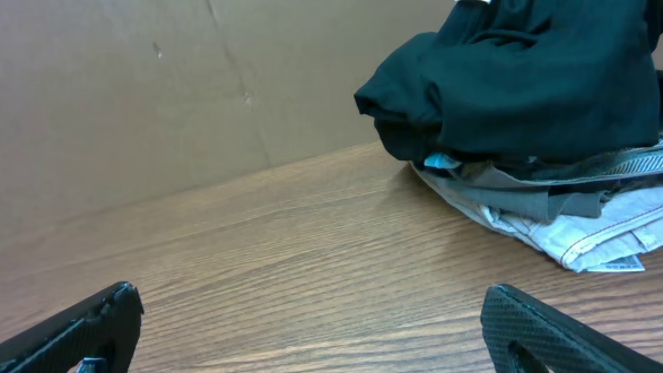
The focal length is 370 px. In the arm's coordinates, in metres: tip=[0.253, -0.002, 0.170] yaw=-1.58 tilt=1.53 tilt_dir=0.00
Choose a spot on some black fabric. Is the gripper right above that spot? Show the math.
Black fabric: pixel (523, 84)
Spot straight below the gripper: below the image
Error right in the image: about 0.143 m
Error up in the image: about 0.182 m
Image right, in the arm's axes = (cos(yaw), sin(yaw)) = (cos(-1.58), sin(-1.58)) = (-0.009, -1.000)
Image up, in the arm's axes = (-sin(yaw), cos(yaw)) = (1.000, -0.009)
Move = error right * image right + error up * image up = 0.143 * (-0.009, -1.000) + 0.182 * (1.000, -0.009) = (0.181, -0.145) m
Goal = tip + move = (0.253, -0.002) + (0.181, -0.145) = (0.434, -0.147) m
Length of the move = sqrt(0.181^2 + (-0.145)^2) = 0.232 m
Lined up (within 0.02 m)? 0.232 >= 0.02, so no
